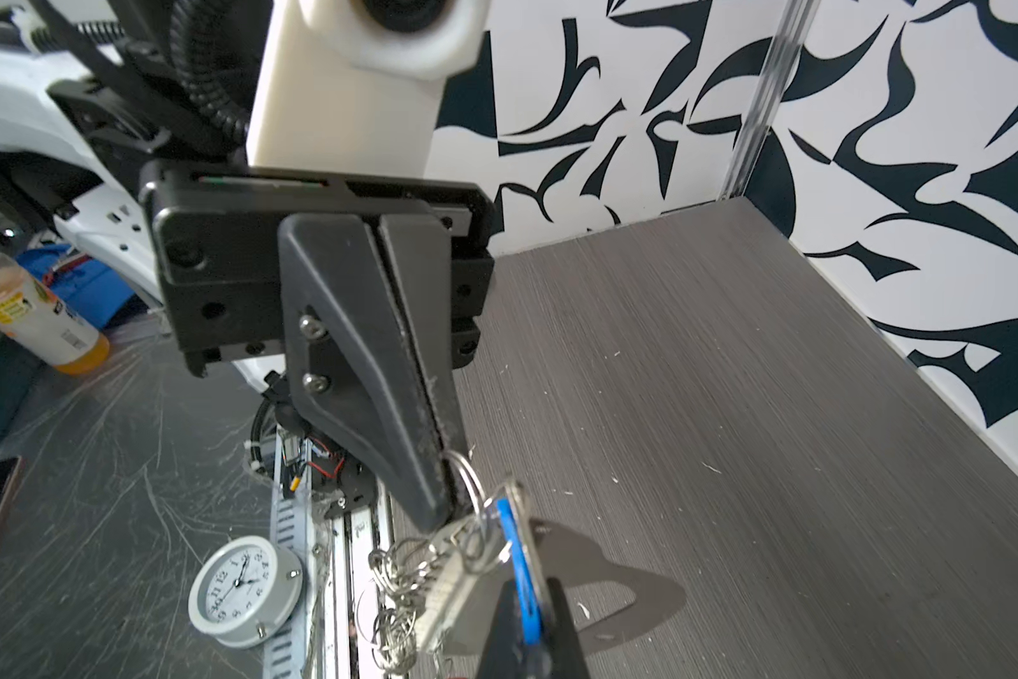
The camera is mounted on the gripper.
### Could a parallel gripper set to 5 cm close around the round clock?
No

### How far is the round clock from where the picture was taken in cm? Answer in a sentence.
Seen from the camera, the round clock lies at a depth of 40.4 cm.

